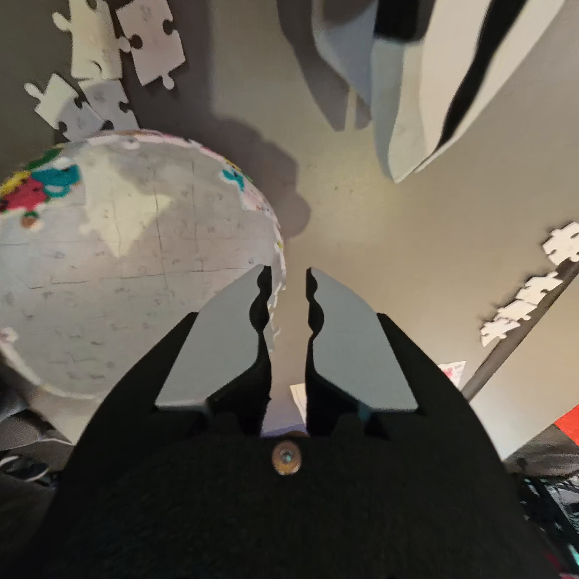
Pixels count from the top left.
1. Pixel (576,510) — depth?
Around 284.3 centimeters.
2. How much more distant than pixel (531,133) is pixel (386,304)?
Around 8.2 centimeters.
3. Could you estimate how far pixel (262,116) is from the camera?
Around 14.6 centimeters.
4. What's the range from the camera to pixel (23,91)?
Around 13.7 centimeters.
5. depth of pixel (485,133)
Around 15.2 centimeters.
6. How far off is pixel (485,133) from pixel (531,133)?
Around 2.8 centimeters.
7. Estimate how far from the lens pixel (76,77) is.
Around 13.4 centimeters.
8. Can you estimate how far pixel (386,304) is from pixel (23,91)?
Around 29.0 centimeters.
